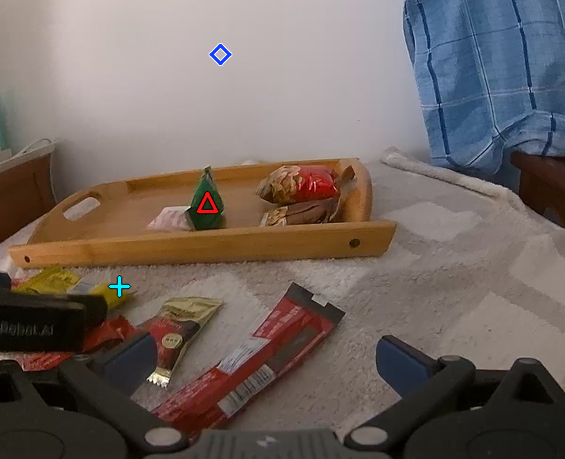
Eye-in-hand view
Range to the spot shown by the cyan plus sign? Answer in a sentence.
The camera is 10.1 inches from the spot shown by the cyan plus sign.
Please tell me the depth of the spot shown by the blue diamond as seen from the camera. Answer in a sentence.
I'd estimate 24.8 inches.
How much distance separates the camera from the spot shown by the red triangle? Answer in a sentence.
It's roughly 12.2 inches from the lens.
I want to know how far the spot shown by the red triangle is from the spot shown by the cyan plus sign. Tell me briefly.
About 4.2 inches.
